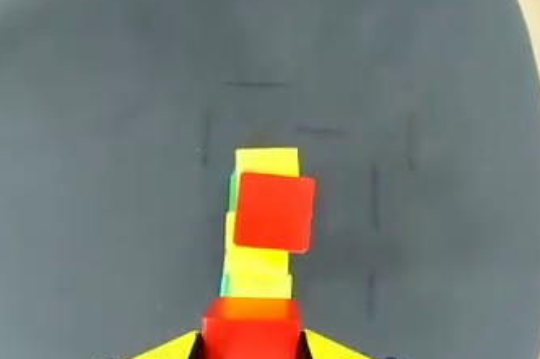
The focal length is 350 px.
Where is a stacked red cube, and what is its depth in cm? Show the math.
Location: (274, 208)
Endpoints: (236, 209), (313, 215)
Size in the image = sqrt((313 - 236)^2 + (215 - 209)^2) = 77 px
True size: about 2.9 cm
Distance = focal length * true size / size in the image = 350 * 2.9 / 77 = 13.2 cm
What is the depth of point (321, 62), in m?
0.259
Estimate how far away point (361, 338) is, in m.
0.248
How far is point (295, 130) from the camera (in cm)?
25.5
